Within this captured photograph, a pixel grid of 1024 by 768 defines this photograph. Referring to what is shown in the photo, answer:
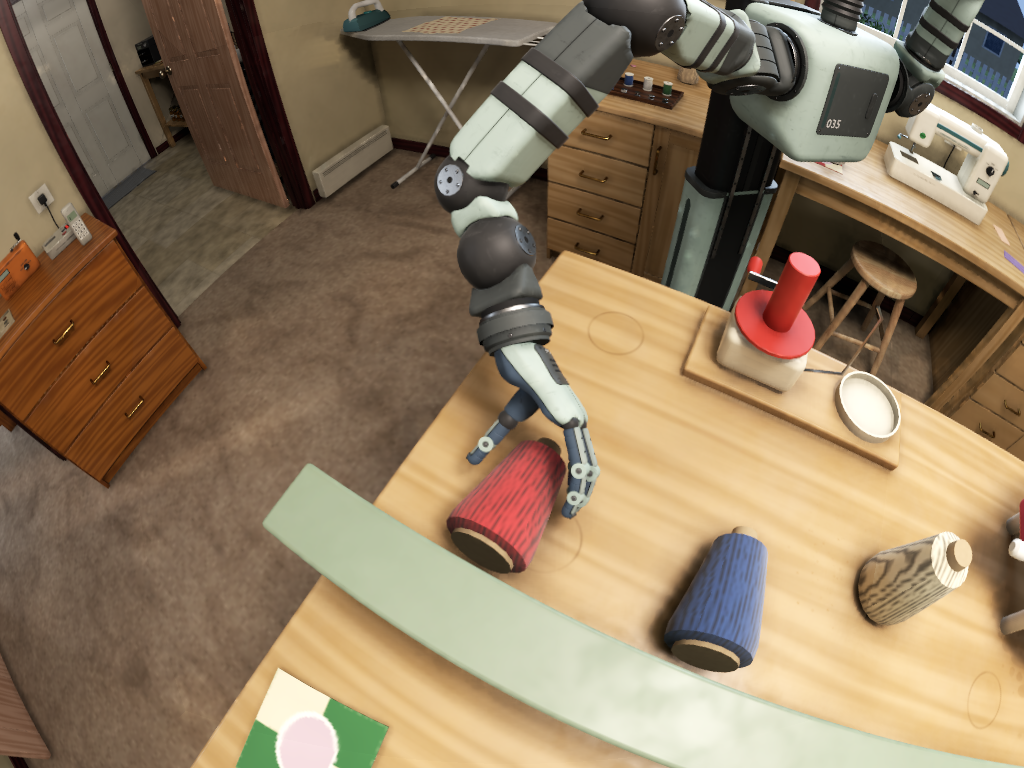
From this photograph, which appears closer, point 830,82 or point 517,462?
point 517,462

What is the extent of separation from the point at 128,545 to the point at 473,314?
5.772 ft

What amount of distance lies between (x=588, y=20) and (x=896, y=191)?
1.42 m

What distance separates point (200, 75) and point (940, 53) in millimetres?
2956

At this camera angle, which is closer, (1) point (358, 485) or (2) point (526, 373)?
(2) point (526, 373)

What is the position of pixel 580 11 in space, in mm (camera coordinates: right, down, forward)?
(57, -311, 318)

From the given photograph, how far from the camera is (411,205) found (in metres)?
2.32

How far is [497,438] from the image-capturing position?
1.406 feet

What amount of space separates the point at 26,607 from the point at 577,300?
2.37 metres

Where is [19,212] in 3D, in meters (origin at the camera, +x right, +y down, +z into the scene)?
(-1.773, -0.617, 1.008)

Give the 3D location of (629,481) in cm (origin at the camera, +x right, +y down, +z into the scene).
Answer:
(11.8, 9.8, 47.1)

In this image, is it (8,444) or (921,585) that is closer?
(921,585)

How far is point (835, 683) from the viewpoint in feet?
1.08

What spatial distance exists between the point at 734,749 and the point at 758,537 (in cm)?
25.6

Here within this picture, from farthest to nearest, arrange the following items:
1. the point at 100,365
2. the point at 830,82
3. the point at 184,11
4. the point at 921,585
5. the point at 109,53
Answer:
the point at 109,53
the point at 184,11
the point at 100,365
the point at 830,82
the point at 921,585

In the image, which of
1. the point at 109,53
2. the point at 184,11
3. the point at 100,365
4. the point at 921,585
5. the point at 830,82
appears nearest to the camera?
the point at 921,585

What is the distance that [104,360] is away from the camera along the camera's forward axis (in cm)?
127.4

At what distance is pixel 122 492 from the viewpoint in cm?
142.9

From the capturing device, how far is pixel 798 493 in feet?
1.47

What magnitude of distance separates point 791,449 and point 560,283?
361mm

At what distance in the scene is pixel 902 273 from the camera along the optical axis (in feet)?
4.35

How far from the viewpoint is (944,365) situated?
1.50m

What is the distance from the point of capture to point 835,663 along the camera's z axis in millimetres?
341
